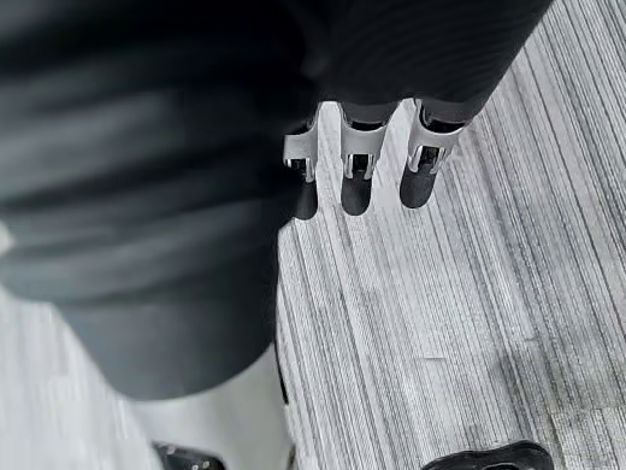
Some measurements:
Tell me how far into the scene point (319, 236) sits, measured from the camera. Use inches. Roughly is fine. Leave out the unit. 26
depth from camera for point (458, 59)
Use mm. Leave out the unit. 79
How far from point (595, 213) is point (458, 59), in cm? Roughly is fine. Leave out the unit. 55
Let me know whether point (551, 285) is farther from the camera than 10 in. yes
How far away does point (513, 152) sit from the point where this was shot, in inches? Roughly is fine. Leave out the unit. 21
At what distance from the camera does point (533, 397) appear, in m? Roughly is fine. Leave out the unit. 0.51
